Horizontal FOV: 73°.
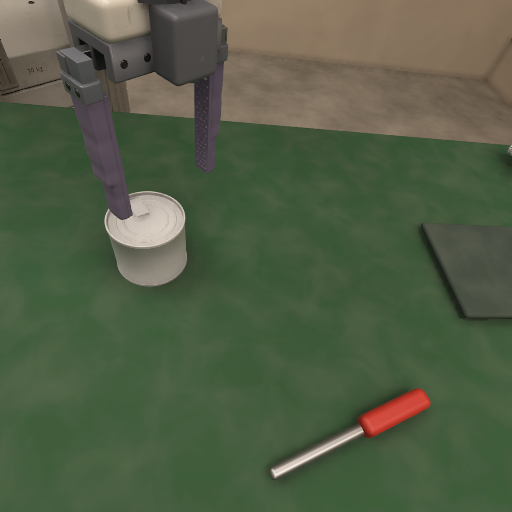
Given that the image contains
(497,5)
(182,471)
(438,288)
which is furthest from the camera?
(497,5)

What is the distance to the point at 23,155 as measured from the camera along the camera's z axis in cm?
45.4

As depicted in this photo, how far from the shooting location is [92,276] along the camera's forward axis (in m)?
0.356

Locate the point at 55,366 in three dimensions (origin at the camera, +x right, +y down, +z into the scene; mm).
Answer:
(-172, 95, 297)

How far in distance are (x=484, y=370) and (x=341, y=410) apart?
0.528 ft

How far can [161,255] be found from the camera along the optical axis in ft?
1.065

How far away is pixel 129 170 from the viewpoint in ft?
1.517

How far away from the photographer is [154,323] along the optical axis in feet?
1.091

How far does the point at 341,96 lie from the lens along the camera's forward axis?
2225 mm

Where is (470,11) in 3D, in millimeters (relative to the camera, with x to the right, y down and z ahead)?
(1441, -1643, 2323)

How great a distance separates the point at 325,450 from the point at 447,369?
0.513 ft

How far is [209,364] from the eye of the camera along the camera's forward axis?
1.033 ft

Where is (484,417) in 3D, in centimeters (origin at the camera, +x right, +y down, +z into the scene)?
(21.0, 14.8, 31.7)

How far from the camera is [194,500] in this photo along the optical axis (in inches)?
9.92

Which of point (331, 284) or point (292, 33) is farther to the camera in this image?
point (292, 33)

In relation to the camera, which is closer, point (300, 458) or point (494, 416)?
point (300, 458)

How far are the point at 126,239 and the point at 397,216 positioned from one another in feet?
1.157

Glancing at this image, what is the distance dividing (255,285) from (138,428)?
17.2cm

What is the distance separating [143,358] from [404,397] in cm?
23.3

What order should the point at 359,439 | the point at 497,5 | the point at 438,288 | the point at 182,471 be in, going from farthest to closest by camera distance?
the point at 497,5 → the point at 438,288 → the point at 359,439 → the point at 182,471

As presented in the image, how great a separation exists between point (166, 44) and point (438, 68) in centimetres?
310.3

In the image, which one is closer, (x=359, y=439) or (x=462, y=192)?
(x=359, y=439)

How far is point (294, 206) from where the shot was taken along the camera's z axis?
18.12 inches
